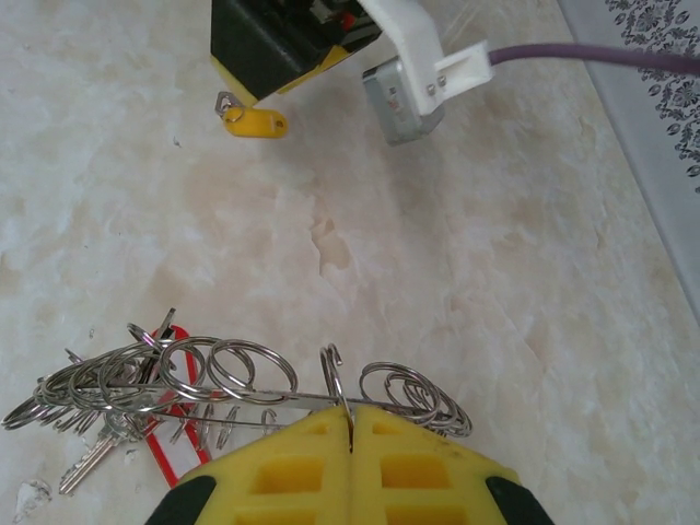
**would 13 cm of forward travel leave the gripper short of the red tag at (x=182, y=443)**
No.

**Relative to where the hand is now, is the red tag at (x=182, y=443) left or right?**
Left.

